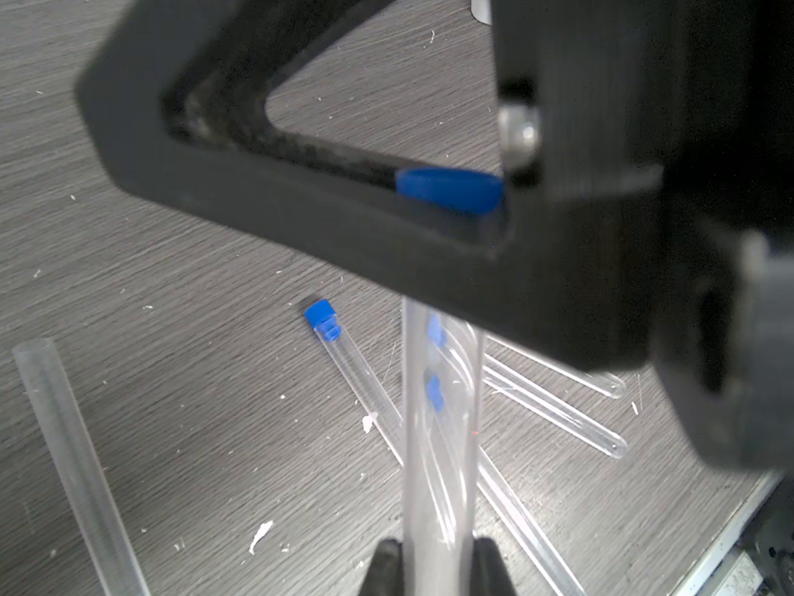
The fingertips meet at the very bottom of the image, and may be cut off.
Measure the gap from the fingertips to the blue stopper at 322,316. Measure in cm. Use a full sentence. From the fingertips, the distance to the blue stopper at 322,316 comes to 16.2cm.
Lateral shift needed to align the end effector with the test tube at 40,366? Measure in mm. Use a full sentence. The side offset from the fingertips to the test tube at 40,366 works out to 181mm to the left.
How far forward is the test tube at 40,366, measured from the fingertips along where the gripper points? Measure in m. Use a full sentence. The axial distance from the jaws to the test tube at 40,366 is 0.108m.
